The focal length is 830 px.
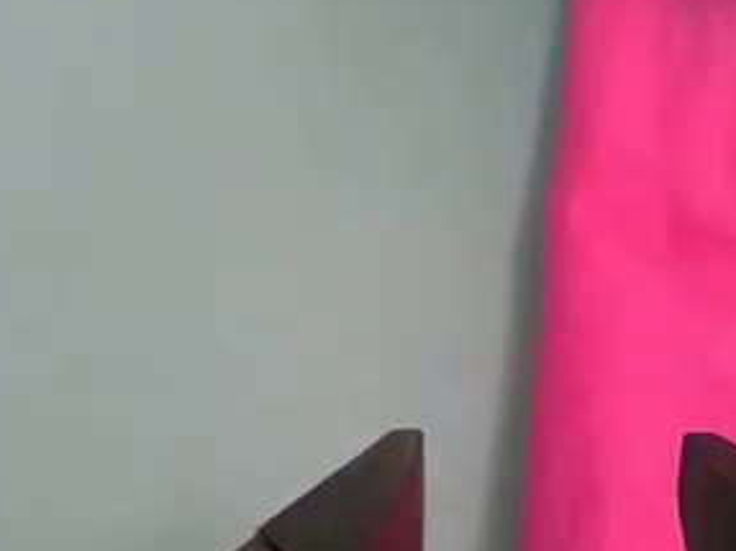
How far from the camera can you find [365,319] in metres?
0.196

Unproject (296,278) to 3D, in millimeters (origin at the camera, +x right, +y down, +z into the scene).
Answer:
(-16, 1, 196)

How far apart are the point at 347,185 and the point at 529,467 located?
0.271ft

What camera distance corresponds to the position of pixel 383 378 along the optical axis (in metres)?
0.191

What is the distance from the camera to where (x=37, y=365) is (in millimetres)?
170

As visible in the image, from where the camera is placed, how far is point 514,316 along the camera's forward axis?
0.208m

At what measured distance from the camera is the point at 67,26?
0.207 m

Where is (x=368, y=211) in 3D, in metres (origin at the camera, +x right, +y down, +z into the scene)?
(0.001, -0.016, 0.210)

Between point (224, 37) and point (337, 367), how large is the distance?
9.2cm

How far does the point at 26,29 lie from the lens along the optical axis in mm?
203

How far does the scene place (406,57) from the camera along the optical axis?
23.6cm

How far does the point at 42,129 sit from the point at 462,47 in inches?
4.57

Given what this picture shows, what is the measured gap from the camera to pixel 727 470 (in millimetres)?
85

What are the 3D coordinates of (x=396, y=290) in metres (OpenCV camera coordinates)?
(0.007, 0.004, 0.202)

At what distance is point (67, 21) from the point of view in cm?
20.8

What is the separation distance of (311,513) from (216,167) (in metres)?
0.135

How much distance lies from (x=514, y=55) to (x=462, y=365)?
4.04 inches
